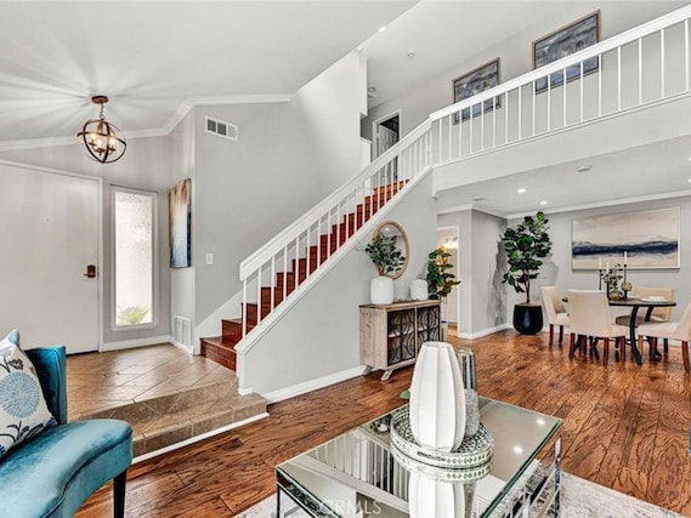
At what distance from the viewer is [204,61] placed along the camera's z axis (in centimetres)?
290

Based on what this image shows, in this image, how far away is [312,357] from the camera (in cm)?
322

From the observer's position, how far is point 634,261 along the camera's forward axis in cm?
560

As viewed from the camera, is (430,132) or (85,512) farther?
(430,132)

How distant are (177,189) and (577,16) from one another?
6213mm

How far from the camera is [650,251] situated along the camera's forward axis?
216 inches

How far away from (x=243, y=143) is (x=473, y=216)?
412 centimetres

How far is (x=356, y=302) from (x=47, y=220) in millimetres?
3447

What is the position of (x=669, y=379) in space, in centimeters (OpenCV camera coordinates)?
(342, 127, 366)

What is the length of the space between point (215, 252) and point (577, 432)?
12.1 feet

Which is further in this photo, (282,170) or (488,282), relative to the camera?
(488,282)

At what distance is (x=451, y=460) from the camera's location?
1.23m

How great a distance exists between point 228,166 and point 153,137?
3.92 ft

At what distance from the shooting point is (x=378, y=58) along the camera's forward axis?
20.3ft

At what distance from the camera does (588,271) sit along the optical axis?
6.06 metres

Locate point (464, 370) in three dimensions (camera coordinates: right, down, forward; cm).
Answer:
(55, 52, 155)

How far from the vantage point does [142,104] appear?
3388 mm

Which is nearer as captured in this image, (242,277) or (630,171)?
(242,277)

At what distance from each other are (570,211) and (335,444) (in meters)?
6.57

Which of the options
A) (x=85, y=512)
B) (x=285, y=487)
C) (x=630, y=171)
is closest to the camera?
(x=285, y=487)

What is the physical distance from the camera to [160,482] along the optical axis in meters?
1.80

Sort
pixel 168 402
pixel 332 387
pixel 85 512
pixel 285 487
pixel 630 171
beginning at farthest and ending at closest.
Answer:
pixel 630 171 → pixel 332 387 → pixel 168 402 → pixel 85 512 → pixel 285 487

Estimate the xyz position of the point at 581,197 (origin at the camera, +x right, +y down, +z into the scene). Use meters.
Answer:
(3.72, -0.98, 5.42)
